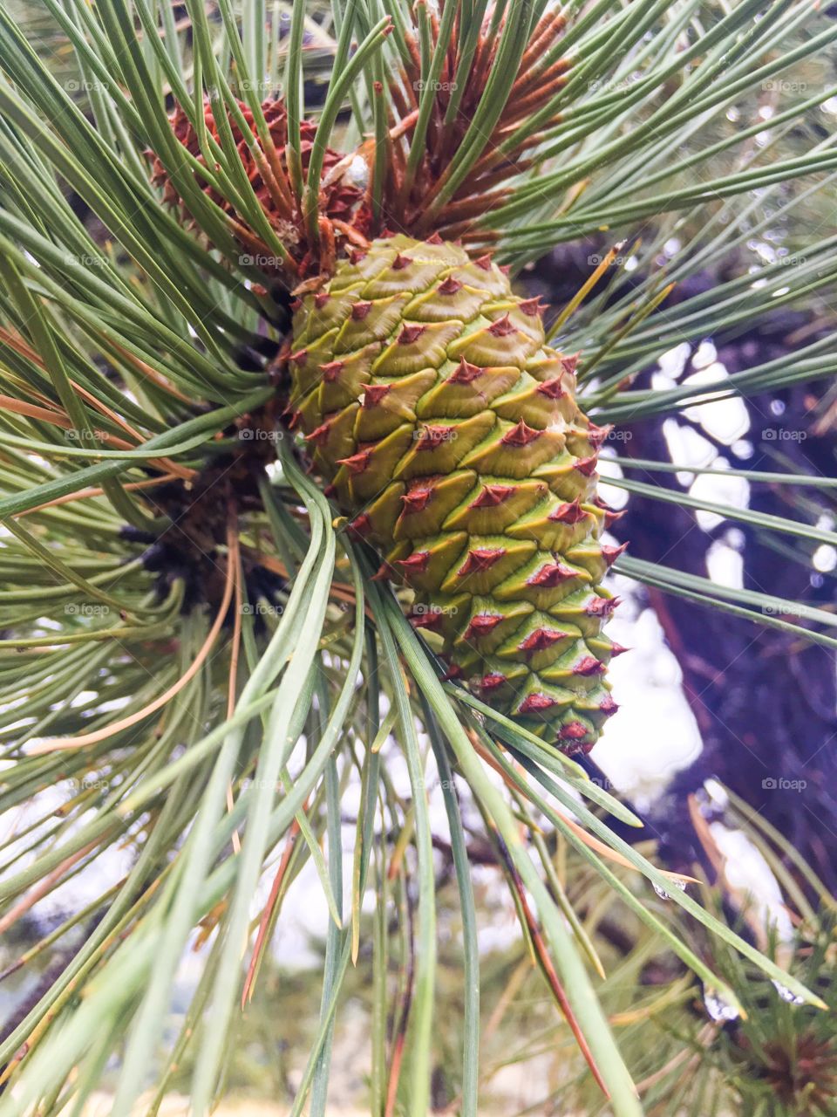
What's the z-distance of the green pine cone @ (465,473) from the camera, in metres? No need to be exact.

0.17m

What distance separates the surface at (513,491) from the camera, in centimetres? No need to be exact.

16cm

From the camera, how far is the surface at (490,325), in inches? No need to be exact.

7in

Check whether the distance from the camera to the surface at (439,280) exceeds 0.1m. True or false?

true

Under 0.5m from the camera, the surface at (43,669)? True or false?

true

